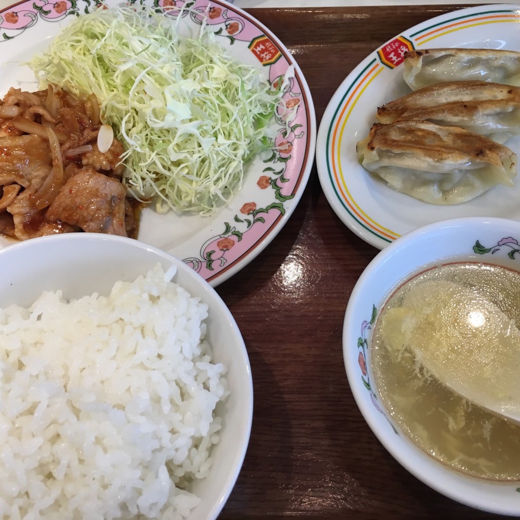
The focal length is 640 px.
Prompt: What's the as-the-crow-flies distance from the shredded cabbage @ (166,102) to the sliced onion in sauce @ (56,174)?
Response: about 7 cm

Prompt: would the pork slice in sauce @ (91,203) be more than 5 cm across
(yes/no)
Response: no

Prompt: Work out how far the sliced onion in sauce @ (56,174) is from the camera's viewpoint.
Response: about 36 cm

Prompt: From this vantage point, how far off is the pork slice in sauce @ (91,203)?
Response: about 35 cm

